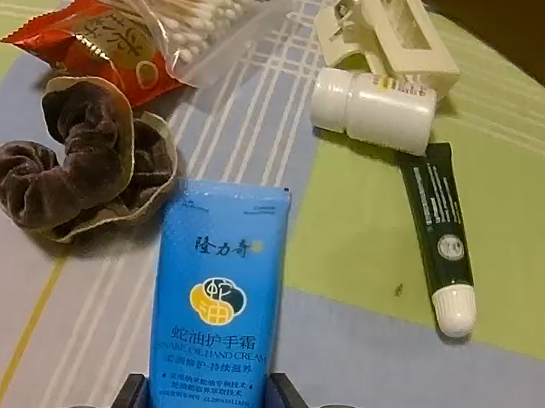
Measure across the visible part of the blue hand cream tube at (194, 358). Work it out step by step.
Actual size: about 3.2 cm
Opposite edges: (151, 354), (267, 366)
Apparent size = sqrt((267 - 151)^2 + (366 - 354)^2) = 117 px
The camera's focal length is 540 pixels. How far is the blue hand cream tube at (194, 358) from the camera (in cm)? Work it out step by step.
Depth = focal length * actual size / apparent size = 540 * 3.2 / 117 = 14.8 cm
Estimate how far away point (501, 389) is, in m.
0.169
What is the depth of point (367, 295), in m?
0.186
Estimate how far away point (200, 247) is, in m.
0.156
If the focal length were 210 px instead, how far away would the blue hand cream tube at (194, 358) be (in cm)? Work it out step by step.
Depth = focal length * actual size / apparent size = 210 * 3.2 / 117 = 5.7 cm
